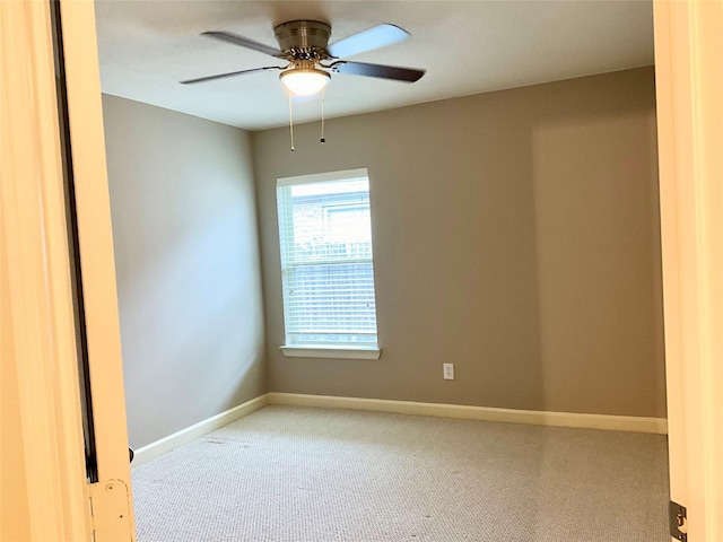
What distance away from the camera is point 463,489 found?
3.16 metres

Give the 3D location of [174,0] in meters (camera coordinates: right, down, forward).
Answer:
(-0.76, -1.10, 2.41)

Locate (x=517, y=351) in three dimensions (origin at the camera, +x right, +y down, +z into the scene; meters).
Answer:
(1.11, 0.57, 4.20)

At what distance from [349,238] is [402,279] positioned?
0.57 m

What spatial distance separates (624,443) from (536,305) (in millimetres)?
1025

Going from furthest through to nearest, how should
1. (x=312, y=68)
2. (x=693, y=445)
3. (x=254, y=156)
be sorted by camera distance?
(x=254, y=156) > (x=312, y=68) > (x=693, y=445)

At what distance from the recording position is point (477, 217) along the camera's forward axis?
14.0 feet

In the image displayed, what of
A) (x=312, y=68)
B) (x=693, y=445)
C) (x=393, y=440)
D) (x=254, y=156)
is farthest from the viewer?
(x=254, y=156)

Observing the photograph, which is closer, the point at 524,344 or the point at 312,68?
the point at 312,68

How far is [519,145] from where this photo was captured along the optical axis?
410cm

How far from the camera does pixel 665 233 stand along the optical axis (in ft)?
2.75

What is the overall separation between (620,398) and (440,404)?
1.27 metres

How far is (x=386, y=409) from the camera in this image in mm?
4691

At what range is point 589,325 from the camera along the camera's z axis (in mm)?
3979

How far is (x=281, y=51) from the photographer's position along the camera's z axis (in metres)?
2.72

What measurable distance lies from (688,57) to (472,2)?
2.01 meters

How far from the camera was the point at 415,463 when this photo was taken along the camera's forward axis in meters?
3.57

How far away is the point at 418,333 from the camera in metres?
4.54

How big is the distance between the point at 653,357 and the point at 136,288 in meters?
3.38

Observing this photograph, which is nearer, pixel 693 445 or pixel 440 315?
pixel 693 445

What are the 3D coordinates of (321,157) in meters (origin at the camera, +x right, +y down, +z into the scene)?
(-0.32, -0.92, 4.80)

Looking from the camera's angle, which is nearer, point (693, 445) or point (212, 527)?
point (693, 445)

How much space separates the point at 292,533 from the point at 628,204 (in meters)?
2.83
